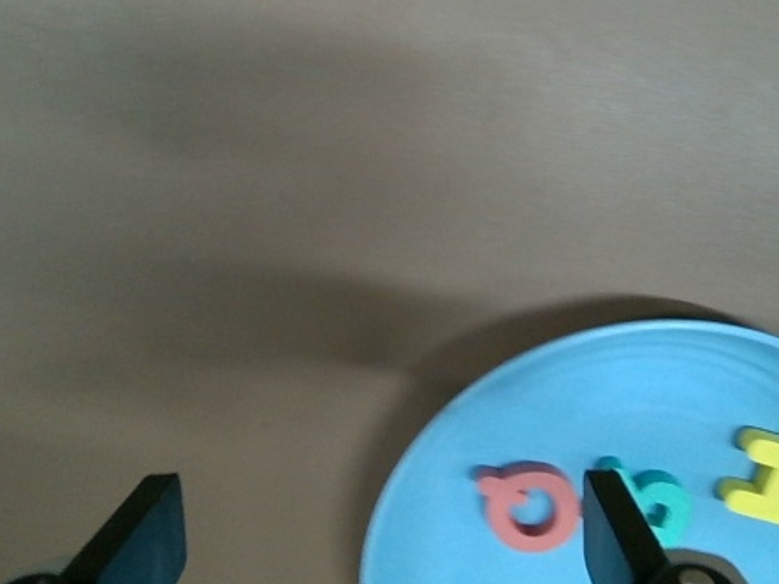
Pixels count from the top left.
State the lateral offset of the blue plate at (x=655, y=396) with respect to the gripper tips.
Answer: right by 0.090 metres
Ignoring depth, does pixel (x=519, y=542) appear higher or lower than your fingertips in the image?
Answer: lower
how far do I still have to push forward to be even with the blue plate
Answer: 0.071 metres
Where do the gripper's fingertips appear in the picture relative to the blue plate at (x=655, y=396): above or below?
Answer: below
